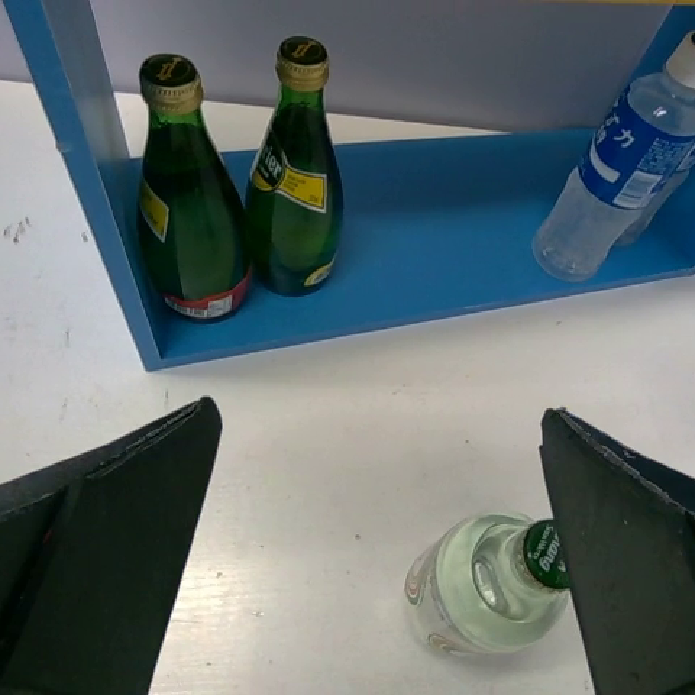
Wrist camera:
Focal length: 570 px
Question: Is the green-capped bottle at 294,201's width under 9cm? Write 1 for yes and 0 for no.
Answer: 1

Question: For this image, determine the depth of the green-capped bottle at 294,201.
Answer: By my estimate, the green-capped bottle at 294,201 is 35.9cm from the camera.

